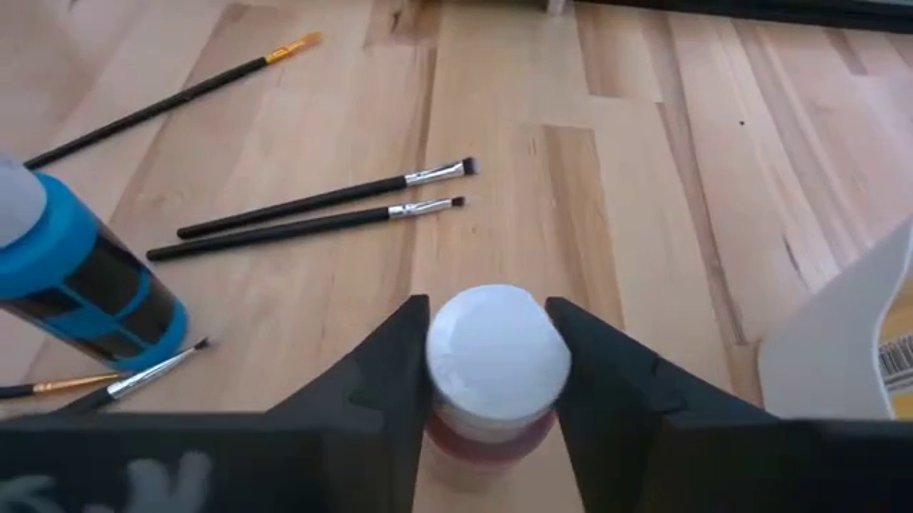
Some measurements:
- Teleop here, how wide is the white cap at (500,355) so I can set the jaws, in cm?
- Best guess: 2.5 cm.
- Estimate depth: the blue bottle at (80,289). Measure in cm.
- I'd estimate 13.0 cm.
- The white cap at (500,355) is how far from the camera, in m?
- It's roughly 0.085 m from the lens.
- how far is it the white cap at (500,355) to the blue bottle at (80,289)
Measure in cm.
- Close to 12.4 cm.
